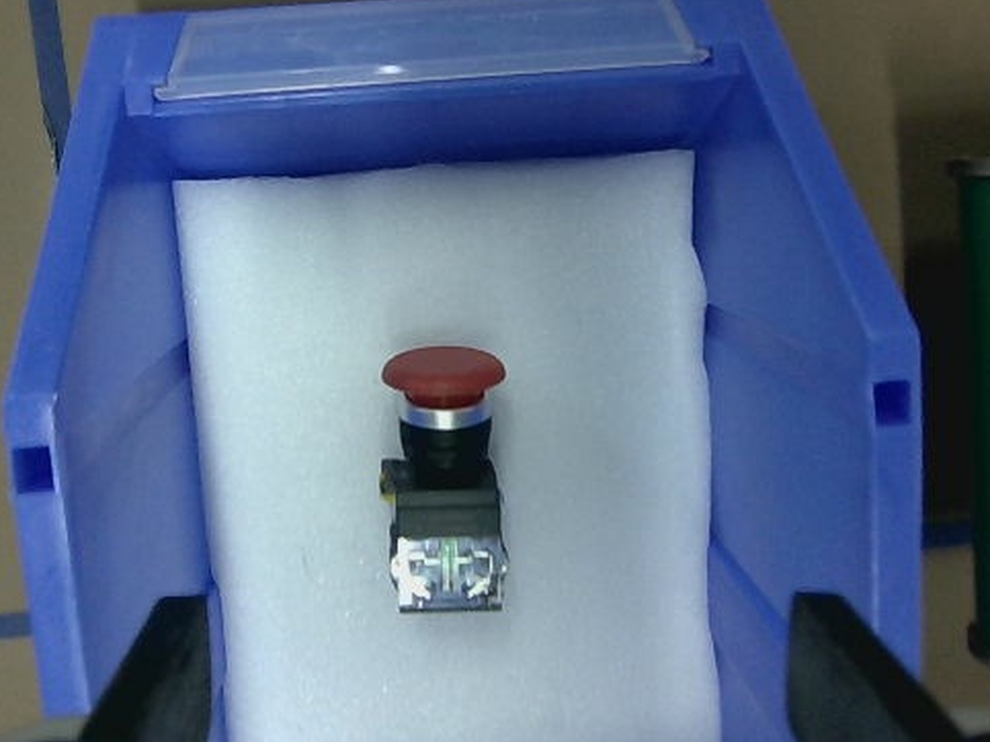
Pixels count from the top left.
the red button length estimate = 3.7 cm
